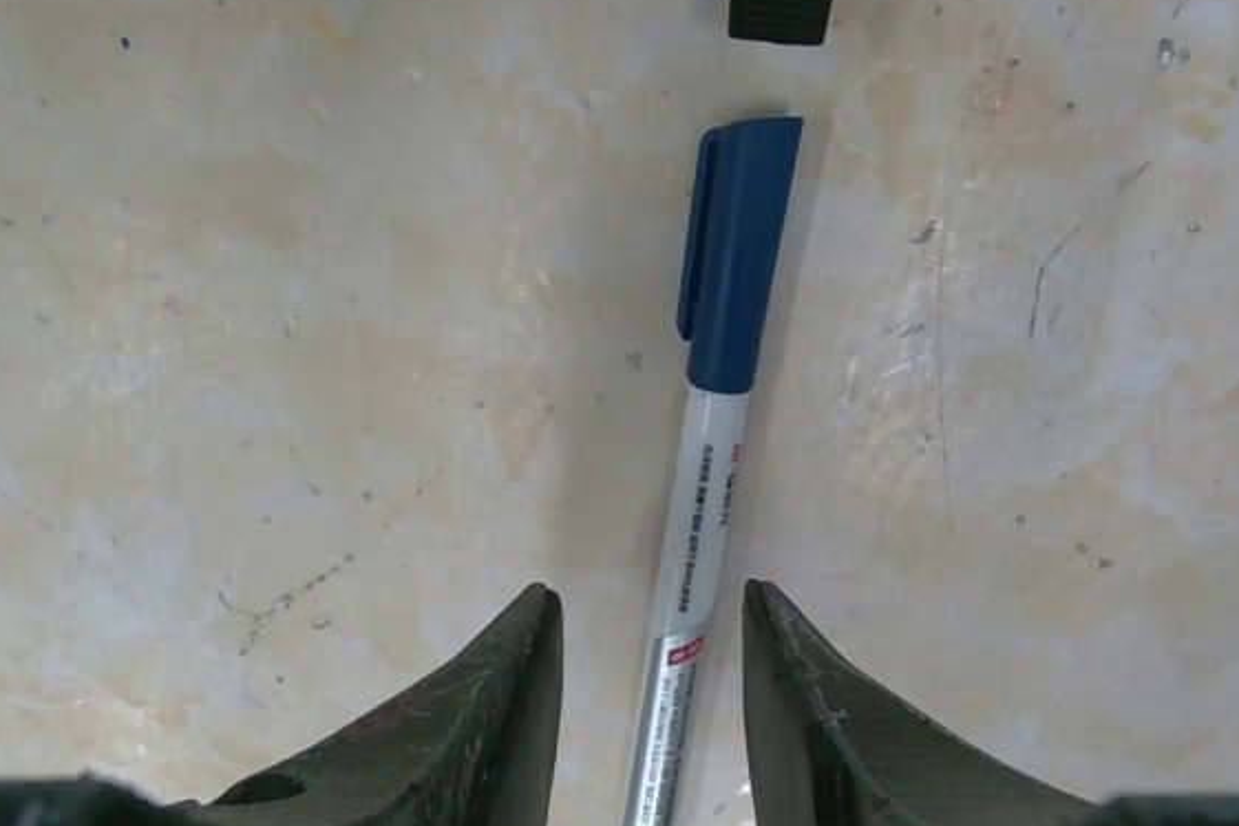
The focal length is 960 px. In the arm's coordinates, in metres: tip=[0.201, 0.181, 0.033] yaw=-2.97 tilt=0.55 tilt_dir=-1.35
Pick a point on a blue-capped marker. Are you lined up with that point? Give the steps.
Blue-capped marker: pixel (696, 486)
Where the gripper would land: (658, 548)
Error right in the image ~ 0.006 m
Error up in the image ~ 0.013 m
Image right, in the arm's axes = (cos(yaw), sin(yaw)) = (cos(-2.97), sin(-2.97)) = (-0.985, -0.171)
Image up, in the arm's axes = (-sin(yaw), cos(yaw)) = (0.171, -0.985)
Move = error right * image right + error up * image up = 0.006 * (-0.985, -0.171) + 0.013 * (0.171, -0.985) = (-0.004, -0.014) m
Target = tip + move = (0.201, 0.181) + (-0.004, -0.014) = (0.197, 0.167) m
Length of the move = sqrt((-0.004)**2 + (-0.014)**2) = 0.015 m
Lined up (within 0.02 m)? 0.015 < 0.02, so yes
